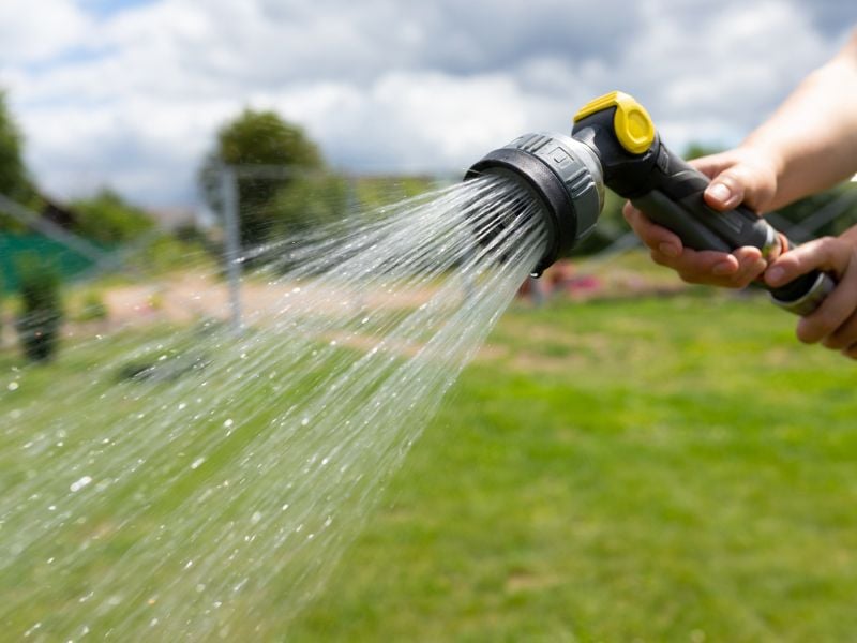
1. How wide is the black rubber grip, so I know how far to open the claw? Measure in inches.
1.5
2. Report the depth value at the black rubber grip. Measure in inches.
32.4
3. Sanity check: how long is the nozzle spray head at 552,185 really? Measure in inches.
2.6
